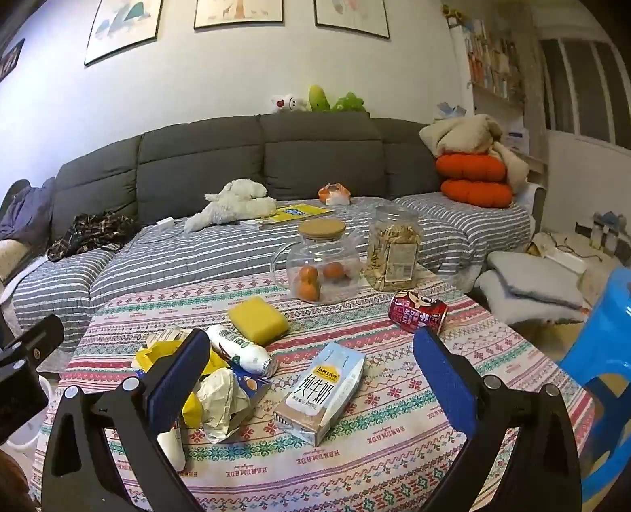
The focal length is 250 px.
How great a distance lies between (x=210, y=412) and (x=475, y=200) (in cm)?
115.1

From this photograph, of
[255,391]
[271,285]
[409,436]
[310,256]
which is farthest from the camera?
[271,285]

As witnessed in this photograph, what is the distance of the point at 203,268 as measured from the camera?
0.515 metres

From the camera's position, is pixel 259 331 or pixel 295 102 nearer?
pixel 259 331

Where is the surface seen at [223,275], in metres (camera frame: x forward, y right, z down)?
(0.520, -0.201, 0.042)

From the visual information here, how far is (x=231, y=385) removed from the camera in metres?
0.212

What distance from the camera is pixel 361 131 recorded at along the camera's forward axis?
1.114 metres

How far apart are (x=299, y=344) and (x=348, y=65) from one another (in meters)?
1.502

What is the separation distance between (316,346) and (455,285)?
23.72 inches

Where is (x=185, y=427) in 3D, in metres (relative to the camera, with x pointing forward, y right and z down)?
(0.202, -0.146, 0.192)

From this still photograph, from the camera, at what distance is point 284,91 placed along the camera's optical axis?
3.628 ft

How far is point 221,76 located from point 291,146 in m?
0.587

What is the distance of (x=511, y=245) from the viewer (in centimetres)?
81.2

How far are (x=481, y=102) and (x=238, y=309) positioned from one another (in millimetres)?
2287

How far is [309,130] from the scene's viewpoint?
1062mm

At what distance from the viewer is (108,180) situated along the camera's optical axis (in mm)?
791

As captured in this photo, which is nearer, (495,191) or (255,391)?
(255,391)

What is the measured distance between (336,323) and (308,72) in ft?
4.385

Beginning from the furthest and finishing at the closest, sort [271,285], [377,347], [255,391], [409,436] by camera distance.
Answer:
[271,285]
[377,347]
[255,391]
[409,436]

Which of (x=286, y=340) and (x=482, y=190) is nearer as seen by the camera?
(x=286, y=340)

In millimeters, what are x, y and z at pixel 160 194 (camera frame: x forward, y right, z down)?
(873, -641, -260)

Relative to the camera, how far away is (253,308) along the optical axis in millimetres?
372

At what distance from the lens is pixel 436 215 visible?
87.9 centimetres
